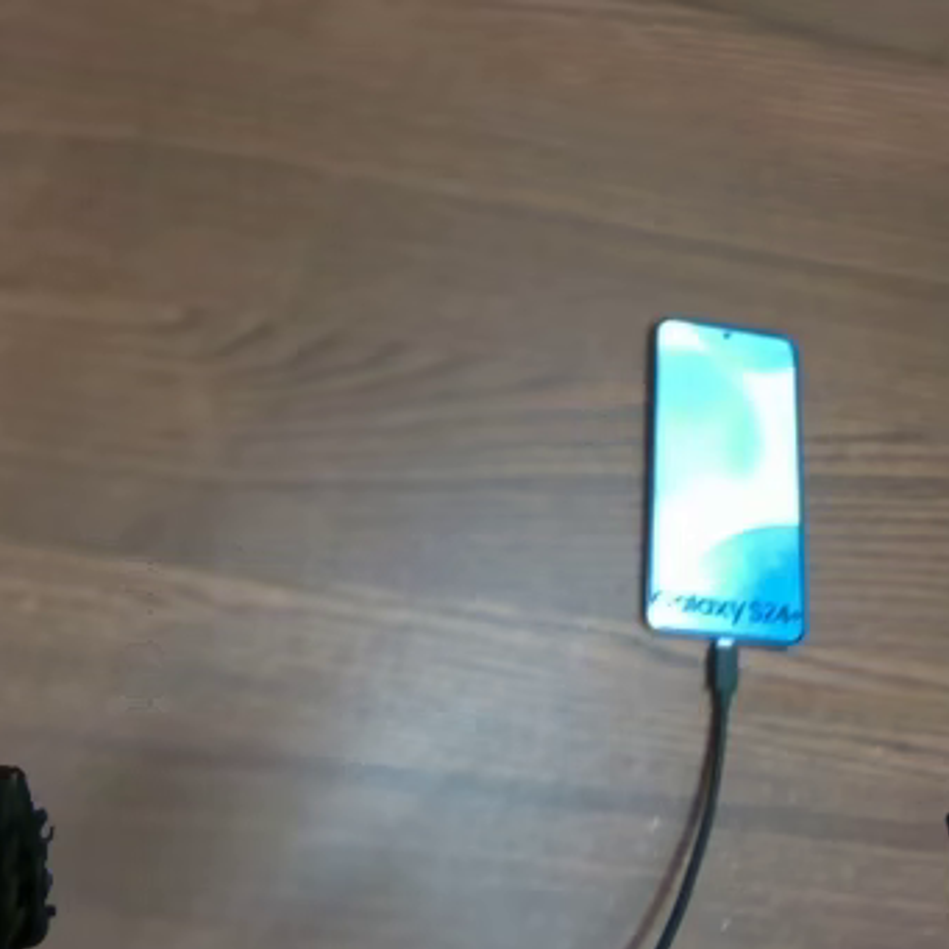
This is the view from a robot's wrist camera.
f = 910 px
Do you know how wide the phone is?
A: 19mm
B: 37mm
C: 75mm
C
